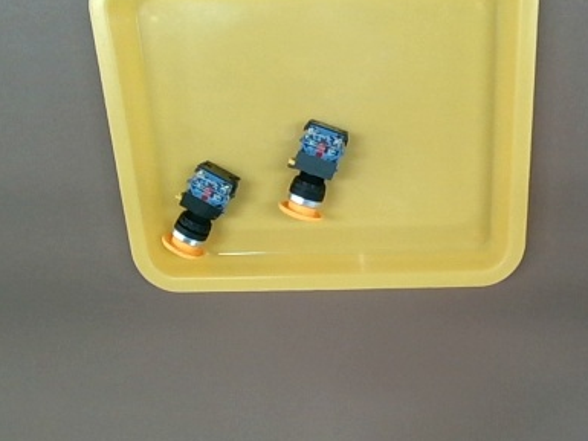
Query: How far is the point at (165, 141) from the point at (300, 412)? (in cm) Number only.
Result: 28.5
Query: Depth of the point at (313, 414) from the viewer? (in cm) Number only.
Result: 57.4
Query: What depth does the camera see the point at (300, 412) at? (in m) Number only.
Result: 0.576
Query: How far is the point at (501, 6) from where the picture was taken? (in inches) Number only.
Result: 17.6
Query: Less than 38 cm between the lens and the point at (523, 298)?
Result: No
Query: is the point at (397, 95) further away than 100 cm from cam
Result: No
